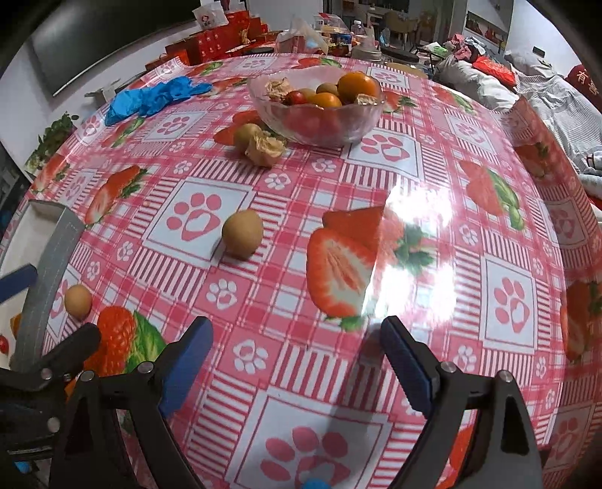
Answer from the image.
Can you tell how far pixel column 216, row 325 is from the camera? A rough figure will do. That's 12 centimeters.
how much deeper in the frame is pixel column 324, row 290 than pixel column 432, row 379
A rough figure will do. Just about 7 centimeters.
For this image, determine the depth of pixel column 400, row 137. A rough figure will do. It's 20 centimeters away.
